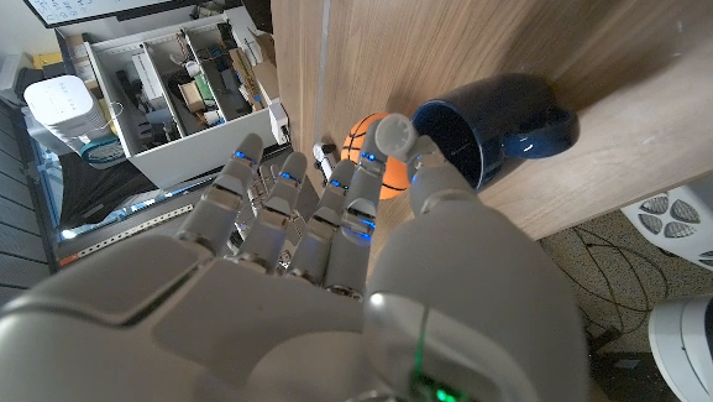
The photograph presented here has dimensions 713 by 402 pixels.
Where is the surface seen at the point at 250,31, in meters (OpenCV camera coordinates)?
(-0.804, -1.173, 2.079)

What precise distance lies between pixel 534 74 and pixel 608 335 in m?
1.55

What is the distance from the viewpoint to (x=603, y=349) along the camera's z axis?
129.7cm

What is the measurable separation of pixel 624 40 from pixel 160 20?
2645 mm

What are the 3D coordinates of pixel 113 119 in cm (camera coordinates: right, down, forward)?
(-154.3, -47.5, 169.1)

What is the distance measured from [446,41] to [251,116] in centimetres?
180.8

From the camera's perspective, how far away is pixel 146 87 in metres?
1.93

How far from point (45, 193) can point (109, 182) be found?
44.2 centimetres

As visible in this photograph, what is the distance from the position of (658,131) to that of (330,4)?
0.46 meters

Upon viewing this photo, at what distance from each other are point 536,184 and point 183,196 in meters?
2.21

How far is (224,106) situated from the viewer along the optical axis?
1.96m

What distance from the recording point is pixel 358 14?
42.1cm

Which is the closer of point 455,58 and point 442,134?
point 442,134

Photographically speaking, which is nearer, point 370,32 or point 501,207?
point 501,207

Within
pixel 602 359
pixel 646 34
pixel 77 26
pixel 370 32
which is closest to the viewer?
pixel 646 34

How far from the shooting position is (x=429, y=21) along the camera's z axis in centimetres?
32.1

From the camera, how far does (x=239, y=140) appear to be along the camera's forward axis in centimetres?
198.8

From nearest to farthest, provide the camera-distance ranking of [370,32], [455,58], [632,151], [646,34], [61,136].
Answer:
[646,34]
[632,151]
[455,58]
[370,32]
[61,136]

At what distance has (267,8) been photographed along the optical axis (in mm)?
837

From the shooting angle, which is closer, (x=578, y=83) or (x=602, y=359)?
(x=578, y=83)

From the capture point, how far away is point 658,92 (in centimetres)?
19.2

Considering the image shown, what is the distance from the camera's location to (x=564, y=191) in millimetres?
266

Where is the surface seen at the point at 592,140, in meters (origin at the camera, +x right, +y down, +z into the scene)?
(0.191, -0.045, 0.232)
